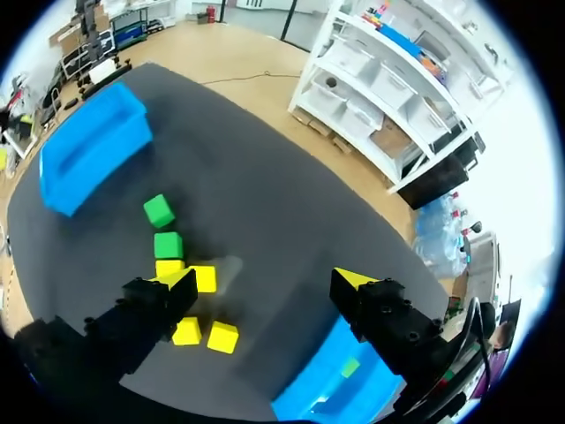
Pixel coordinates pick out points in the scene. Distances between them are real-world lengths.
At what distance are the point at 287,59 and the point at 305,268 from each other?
8.214ft

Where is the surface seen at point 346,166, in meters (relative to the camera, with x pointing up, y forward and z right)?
(0.302, 1.316, 0.567)

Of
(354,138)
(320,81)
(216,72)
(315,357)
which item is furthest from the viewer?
(216,72)

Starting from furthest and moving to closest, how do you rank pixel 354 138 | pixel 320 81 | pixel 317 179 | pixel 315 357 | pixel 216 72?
pixel 216 72 → pixel 354 138 → pixel 320 81 → pixel 317 179 → pixel 315 357

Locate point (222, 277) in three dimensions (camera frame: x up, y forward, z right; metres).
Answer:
(-0.090, 0.218, -0.062)

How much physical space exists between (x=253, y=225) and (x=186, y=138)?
0.618 feet

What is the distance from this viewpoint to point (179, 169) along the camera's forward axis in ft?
0.845

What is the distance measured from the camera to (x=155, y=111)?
11.33 inches

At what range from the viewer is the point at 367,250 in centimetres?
27.9

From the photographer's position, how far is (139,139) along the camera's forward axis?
23.3 cm

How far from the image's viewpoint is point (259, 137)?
1.024 feet

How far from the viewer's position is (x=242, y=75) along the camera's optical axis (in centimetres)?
148.9

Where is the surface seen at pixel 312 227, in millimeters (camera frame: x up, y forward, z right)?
(-31, 271, 60)

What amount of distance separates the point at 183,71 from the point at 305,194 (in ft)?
6.563

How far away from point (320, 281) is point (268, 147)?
0.229 metres

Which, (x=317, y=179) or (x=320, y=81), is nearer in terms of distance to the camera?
(x=317, y=179)

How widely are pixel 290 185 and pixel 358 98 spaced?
1.277m

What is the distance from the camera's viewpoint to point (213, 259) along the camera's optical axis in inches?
8.83

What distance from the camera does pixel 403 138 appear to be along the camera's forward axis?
1.081 m

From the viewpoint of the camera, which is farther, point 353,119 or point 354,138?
point 354,138

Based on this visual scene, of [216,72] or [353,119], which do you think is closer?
[353,119]

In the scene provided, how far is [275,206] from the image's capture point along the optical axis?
0.271 meters

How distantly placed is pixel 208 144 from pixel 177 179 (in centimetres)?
8.0
